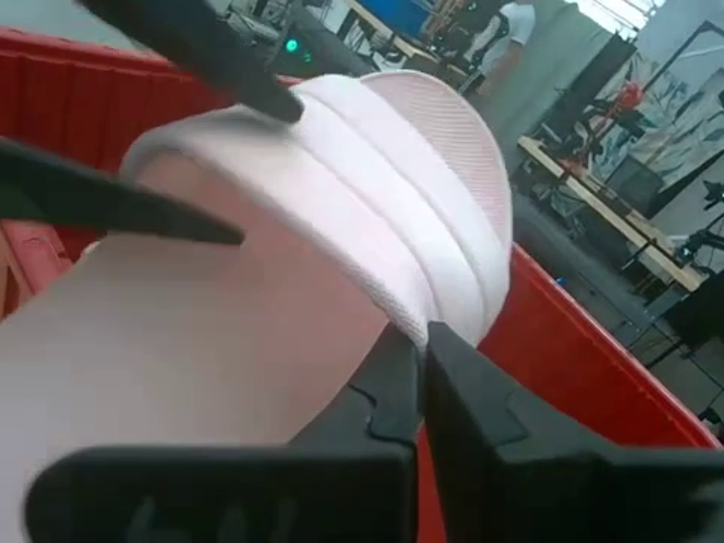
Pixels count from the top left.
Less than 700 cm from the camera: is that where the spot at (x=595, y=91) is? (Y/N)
Y.
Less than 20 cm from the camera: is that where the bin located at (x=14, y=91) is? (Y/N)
N.
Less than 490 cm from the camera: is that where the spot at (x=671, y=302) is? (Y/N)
Y.
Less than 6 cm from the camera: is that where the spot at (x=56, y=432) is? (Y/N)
N.
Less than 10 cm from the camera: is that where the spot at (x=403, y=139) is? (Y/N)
N.
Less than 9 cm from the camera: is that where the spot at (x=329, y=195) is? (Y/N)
N.
